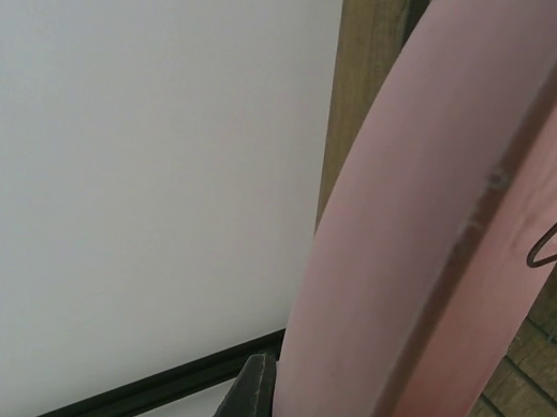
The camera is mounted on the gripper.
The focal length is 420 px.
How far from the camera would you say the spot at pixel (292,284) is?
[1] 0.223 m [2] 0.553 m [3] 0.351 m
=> [2]
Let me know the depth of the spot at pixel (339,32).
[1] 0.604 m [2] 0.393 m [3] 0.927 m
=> [2]
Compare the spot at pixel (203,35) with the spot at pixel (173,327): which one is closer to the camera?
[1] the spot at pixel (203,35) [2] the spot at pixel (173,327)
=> [1]
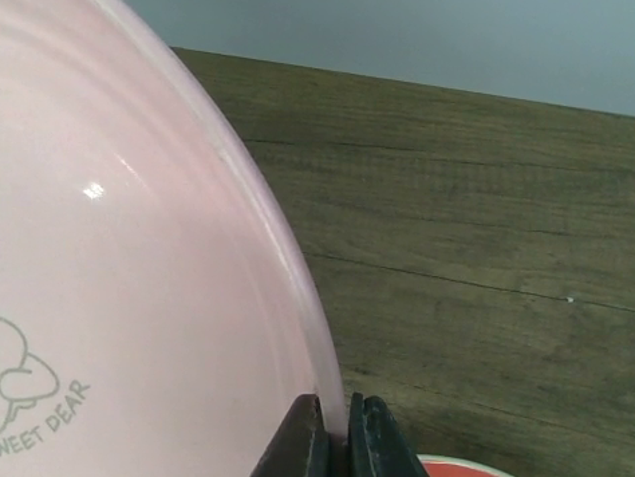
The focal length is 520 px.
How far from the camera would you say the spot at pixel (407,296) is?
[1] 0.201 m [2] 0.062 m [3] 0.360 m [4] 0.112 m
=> [3]
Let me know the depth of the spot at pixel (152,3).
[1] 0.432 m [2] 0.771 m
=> [1]
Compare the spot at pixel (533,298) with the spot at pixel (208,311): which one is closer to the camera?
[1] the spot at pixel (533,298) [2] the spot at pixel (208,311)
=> [2]
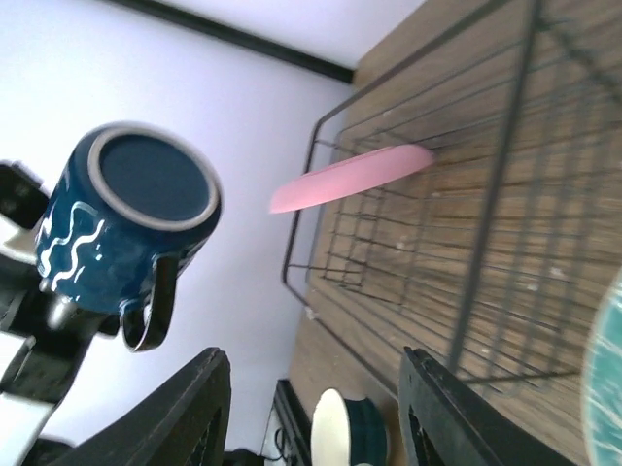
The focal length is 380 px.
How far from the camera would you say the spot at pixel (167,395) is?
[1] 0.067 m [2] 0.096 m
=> [1]
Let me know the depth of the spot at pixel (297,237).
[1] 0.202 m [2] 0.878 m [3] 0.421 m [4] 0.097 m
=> [2]
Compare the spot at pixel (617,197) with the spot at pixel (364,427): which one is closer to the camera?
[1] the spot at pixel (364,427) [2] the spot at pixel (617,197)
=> [2]
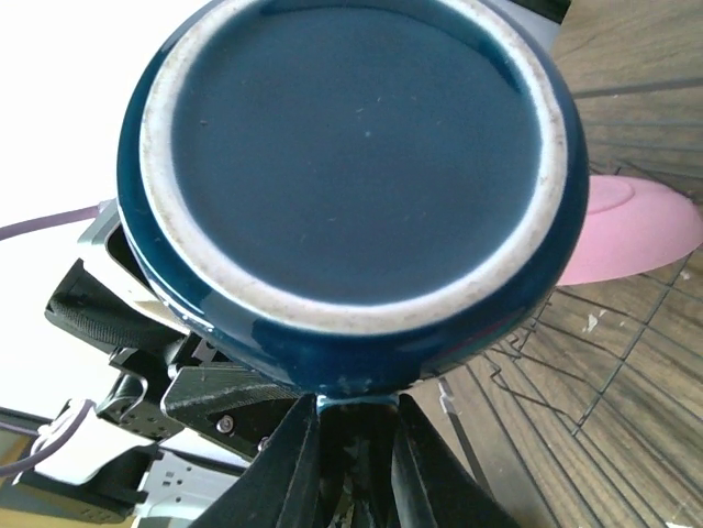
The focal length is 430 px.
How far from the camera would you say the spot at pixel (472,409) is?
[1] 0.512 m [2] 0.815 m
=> [1]
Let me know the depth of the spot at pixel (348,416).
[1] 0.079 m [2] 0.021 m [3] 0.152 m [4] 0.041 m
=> [1]
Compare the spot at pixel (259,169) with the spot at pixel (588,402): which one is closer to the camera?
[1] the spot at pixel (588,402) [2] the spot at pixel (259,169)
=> [2]
